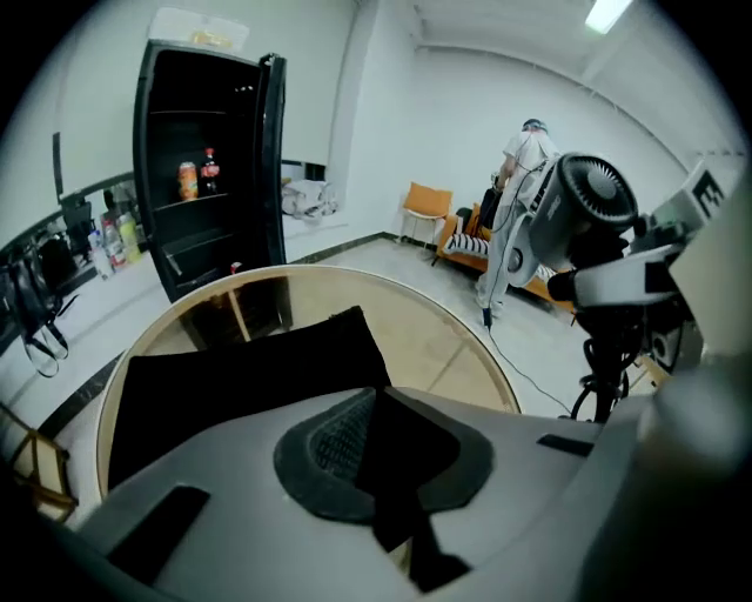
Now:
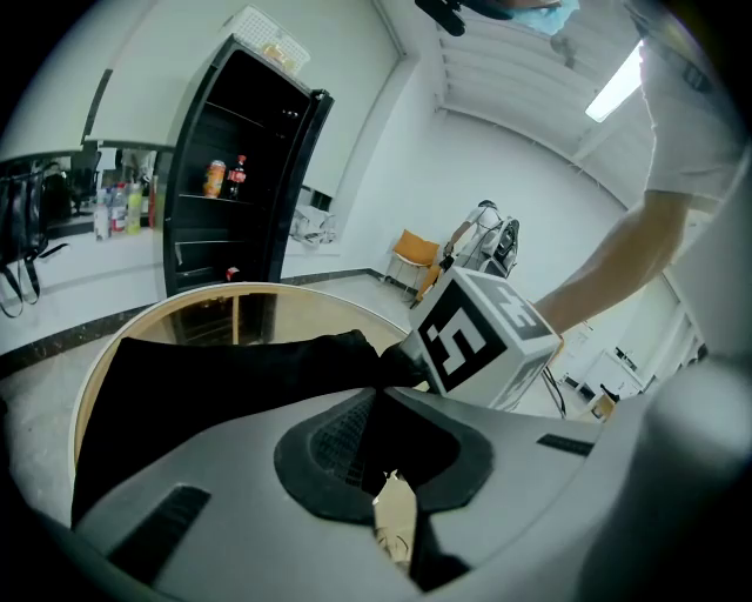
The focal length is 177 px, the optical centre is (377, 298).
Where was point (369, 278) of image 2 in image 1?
[384, 241]
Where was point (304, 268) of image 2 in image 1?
[313, 245]
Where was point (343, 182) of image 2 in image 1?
[333, 147]
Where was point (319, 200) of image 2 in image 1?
[312, 172]
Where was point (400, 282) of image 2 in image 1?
[417, 240]
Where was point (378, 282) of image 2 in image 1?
[395, 244]
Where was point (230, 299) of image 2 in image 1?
[226, 295]
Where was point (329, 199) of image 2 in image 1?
[323, 168]
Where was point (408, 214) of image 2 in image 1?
[410, 165]
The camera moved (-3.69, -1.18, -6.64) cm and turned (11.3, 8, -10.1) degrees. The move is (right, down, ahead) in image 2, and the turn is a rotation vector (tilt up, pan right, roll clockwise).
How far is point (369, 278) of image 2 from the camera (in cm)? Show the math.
In image 1: (384, 241)
Lens distortion: small
Corrected for the turn = (384, 241) rotated by (-11.3, -8, 10.1) degrees = (366, 277)
Shift in x = 366 − 369 = -3 px, too small to triangulate
Depth ≈ 245.6 cm
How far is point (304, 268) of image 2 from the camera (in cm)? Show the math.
In image 1: (313, 245)
Lens distortion: small
Corrected for the turn = (313, 245) rotated by (-11.3, -8, 10.1) degrees = (295, 267)
Shift in x = 295 − 304 = -9 px, too small to triangulate
Depth ≈ 139.7 cm
